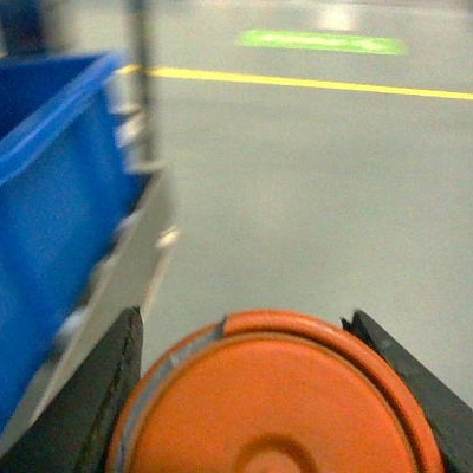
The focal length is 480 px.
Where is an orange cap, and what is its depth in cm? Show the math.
Position in the image: (265, 390)
Opposite edges: (134, 391), (409, 391)
Apparent size = 409 − 134 = 275 px
Real size ≈ 4.0 cm
Depth = focal length × real size / apparent size = 480 × 4.0 / 275 = 7.0 cm
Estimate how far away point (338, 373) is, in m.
0.068
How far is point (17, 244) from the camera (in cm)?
32.7
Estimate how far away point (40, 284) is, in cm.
33.9
